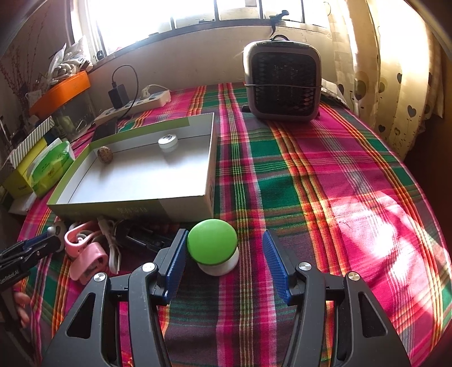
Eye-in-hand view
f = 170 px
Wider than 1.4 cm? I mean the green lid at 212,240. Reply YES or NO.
YES.
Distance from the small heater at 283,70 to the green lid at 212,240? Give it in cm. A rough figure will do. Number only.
23
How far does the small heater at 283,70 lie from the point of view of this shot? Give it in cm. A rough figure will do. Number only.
19
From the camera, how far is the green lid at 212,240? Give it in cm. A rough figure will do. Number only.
11
